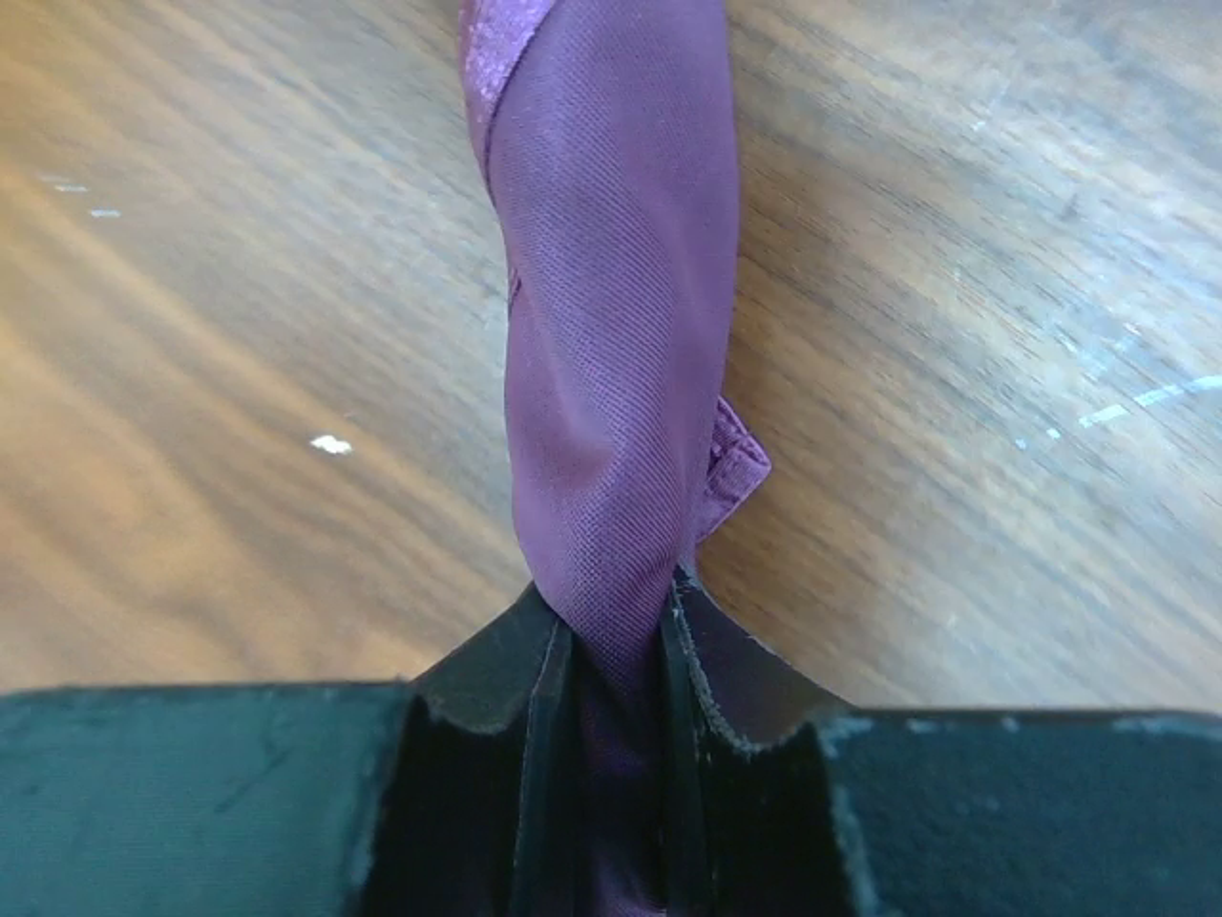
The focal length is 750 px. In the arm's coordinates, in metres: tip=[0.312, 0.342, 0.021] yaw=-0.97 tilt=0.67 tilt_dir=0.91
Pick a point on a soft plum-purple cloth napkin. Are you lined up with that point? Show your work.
Soft plum-purple cloth napkin: pixel (600, 100)
Where the gripper would land, going straight down: (628, 547)
Error right in the image ≈ 0.006 m (measured in the arm's xy plane; from this camera angle, the point appears left of the landing spot)
Error up in the image ≈ 0.076 m
Image right, in the arm's axes = (cos(yaw), sin(yaw)) = (cos(-0.97), sin(-0.97)) = (0.565, -0.825)
Image up, in the arm's axes = (-sin(yaw), cos(yaw)) = (0.825, 0.565)
Move = error right · image right + error up · image up = 0.006 · (0.565, -0.825) + 0.076 · (0.825, 0.565) = (0.066, 0.038) m
Goal = tip + move = (0.312, 0.342) + (0.066, 0.038) = (0.378, 0.380) m
Distance to move = √(0.066² + 0.038²) = 0.076 m
Lined up (within 0.02 m)? 0.076 ≥ 0.02, so no
